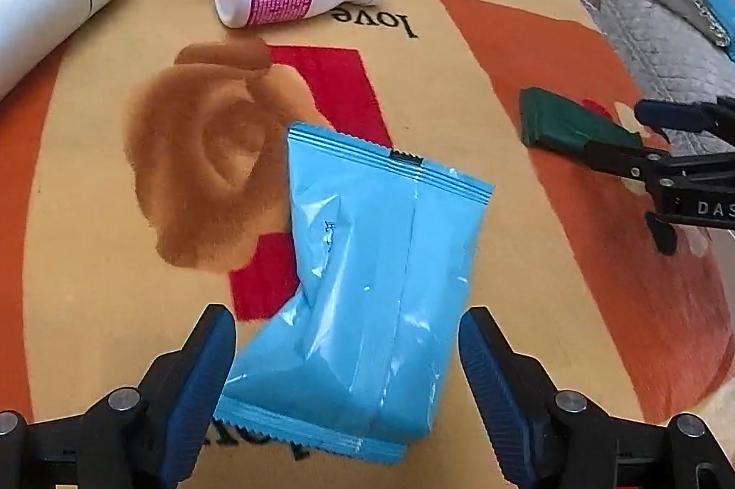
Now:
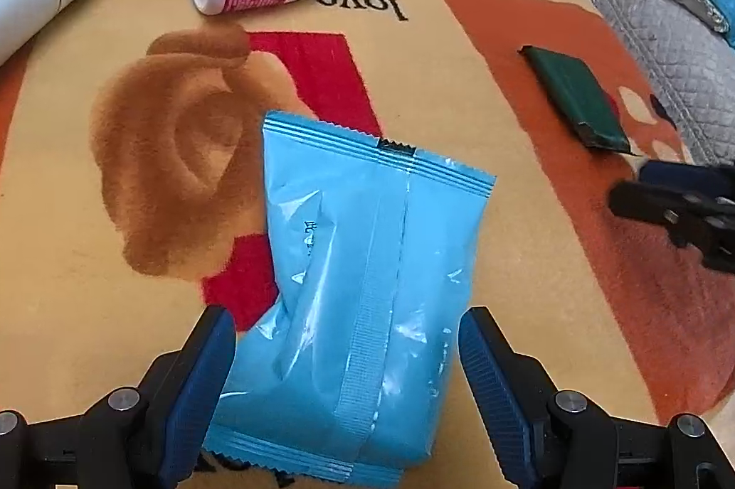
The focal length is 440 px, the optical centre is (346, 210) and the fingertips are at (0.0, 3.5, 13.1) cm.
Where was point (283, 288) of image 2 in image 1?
[304, 280]
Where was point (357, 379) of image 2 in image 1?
[369, 362]
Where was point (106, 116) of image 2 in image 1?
[138, 120]
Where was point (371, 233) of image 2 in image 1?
[382, 234]
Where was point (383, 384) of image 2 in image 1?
[391, 367]
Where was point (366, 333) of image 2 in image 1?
[377, 321]
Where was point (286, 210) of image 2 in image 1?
[309, 211]
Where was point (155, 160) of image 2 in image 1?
[184, 163]
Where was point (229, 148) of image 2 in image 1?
[253, 153]
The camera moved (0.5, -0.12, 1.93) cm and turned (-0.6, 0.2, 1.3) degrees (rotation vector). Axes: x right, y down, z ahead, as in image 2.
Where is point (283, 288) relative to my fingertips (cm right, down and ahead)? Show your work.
Match in image 1: (304, 280)
Lens distortion: small
Corrected for the turn = (304, 280) rotated by (0.6, -0.2, -1.3) degrees = (304, 276)
Disparity in x = 304 - 283 = 21 px
Pixels from centre = 304 - 346 = -42 px
Depth = (focal length * move right - pixels from centre * move ahead) / disparity = (440 * 0.5 - (-42) * 1.93) / 21 = (220 - (-81.06)) / 21 = 301.06 / 21 = 14.3 cm
Right of the camera = (x - centre x) * depth / focal length = (283 - 346) * 14.3 / 440 = -2.0 cm
Down from the camera = (y - centre y) * depth / focal length = (288 - 210) * 14.3 / 440 = 2.5 cm
Offset = (right, down, depth) - fingertips = (-2.0, 2.5, 14.3) - (0.0, 3.5, 13.1) = (-2.0, -1.0, 1.2) cm
Between the fingers? maybe
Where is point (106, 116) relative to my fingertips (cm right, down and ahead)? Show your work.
Match in image 1: (138, 120)
Lens distortion: too large to triangulate
Estimated depth ~ 17.7 cm
Right of the camera ~ -11.0 cm
Down from the camera ~ -4.3 cm
Offset = (right, down, depth) - fingertips = (-11.0, -4.3, 17.7) - (0.0, 3.5, 13.1) = (-11.0, -7.8, 4.6) cm
Between the fingers? no
